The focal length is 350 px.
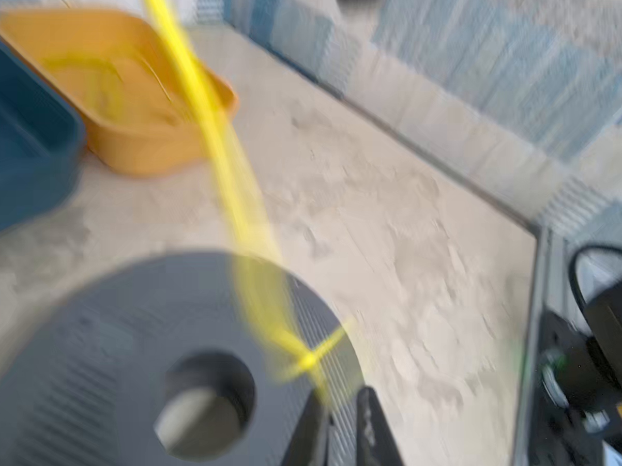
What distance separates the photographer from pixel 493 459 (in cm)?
30.4

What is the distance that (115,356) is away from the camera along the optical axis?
21.3cm

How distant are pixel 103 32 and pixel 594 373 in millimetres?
677

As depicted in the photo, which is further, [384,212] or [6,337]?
[384,212]

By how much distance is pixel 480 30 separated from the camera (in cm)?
50.4

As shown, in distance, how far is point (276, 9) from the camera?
70.1 centimetres

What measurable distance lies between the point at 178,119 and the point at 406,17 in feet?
1.33

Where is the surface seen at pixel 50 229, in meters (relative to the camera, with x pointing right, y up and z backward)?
(-0.222, 0.005, -0.325)

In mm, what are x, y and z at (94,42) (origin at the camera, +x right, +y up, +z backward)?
(-283, 238, -477)

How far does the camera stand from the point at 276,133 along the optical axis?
0.52m

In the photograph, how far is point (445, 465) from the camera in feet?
0.95

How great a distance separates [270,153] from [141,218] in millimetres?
188

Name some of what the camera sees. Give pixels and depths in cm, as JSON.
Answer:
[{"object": "yellow bin", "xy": [148, 145], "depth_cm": 35.1}]

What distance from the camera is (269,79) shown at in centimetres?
61.8

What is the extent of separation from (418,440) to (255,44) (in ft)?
2.25

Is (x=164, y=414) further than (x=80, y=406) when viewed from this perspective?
Yes

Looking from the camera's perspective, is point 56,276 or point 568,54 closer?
point 56,276

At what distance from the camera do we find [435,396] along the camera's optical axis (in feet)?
1.06
